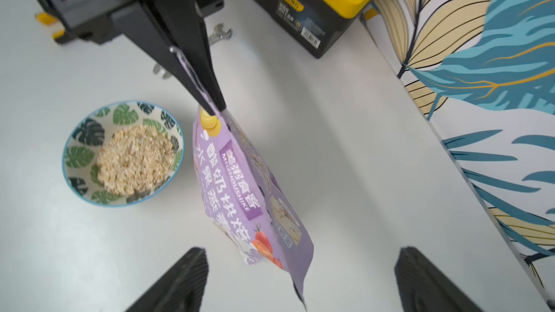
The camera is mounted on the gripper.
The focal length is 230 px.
1. How much more must the gripper move forward for its fingers to be level with the leaf-printed bowl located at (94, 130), in centimetres? Answer in JSON.
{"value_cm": 18.8}
2. Sideways and up-down adjustment to point the claw at the wrench located at (221, 34), in centimetres? Answer in JSON. Count right and up as positive.
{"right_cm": -15.2, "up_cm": 3.8}
3. How far does the leaf-printed bowl sit to either side of the jaws, in centimetres? Answer in JSON. Positive means right.
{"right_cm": -25.8}
4. After a 20 centimeters push forward along its pointing axis, is the end effector still shy of the wrench located at (221, 34)? Answer in JSON.
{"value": true}
